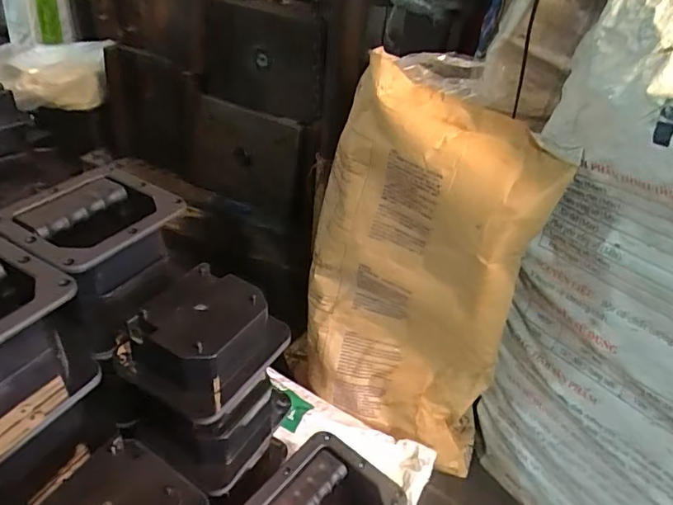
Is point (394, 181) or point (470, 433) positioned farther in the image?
point (470, 433)

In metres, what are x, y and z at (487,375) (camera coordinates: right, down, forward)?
(0.241, 0.196, 0.815)

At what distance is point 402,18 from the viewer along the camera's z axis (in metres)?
1.091

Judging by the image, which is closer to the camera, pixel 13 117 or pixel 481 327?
pixel 481 327

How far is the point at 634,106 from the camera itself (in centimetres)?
53.8

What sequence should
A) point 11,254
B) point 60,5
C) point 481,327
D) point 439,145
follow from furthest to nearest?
point 60,5, point 481,327, point 439,145, point 11,254

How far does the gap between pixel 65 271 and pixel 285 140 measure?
89.6 cm

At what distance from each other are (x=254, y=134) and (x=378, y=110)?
0.680m

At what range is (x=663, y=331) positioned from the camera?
596 mm

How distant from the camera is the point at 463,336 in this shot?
782mm

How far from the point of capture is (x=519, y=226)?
25.75 inches

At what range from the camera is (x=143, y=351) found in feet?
1.643

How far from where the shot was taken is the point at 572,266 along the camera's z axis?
0.682 meters

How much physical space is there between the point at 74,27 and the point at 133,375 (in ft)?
6.002

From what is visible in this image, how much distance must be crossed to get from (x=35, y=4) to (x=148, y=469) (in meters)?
2.079

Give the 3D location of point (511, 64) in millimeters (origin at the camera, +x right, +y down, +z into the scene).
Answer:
(280, -300, 813)

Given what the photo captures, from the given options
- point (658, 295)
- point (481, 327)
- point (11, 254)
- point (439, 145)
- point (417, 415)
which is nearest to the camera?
point (11, 254)

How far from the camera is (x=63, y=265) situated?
45.7 centimetres

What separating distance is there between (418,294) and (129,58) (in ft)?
3.671

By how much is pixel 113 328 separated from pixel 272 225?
0.803m

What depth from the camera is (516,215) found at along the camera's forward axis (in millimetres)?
643

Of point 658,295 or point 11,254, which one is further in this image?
point 658,295

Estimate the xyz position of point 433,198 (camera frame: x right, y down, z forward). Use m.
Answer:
(0.132, -0.074, 0.694)
